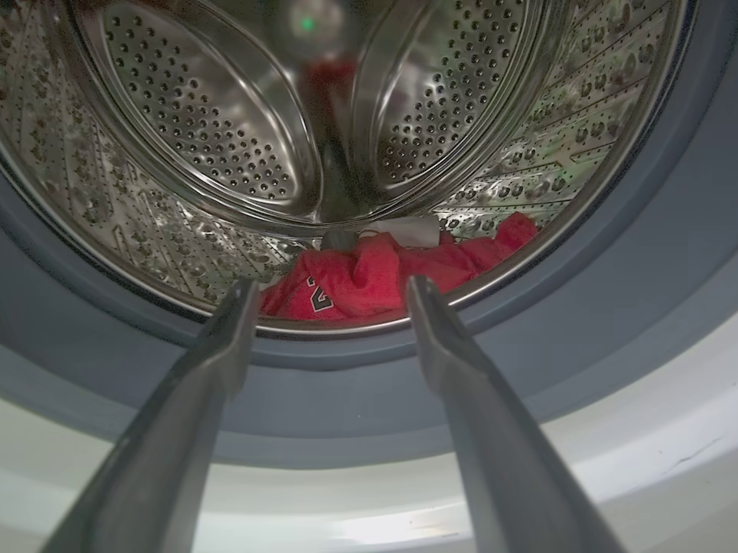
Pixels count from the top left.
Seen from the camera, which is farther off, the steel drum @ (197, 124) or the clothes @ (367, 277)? The steel drum
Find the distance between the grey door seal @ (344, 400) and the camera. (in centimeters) Approximately 21.1 centimeters
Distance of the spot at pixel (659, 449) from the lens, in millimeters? Approximately 216 millimeters
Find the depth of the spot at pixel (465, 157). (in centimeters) Approximately 51.0 centimeters
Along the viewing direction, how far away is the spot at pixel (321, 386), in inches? Approximately 8.6 inches
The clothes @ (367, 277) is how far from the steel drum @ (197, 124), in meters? Approximately 0.332 meters
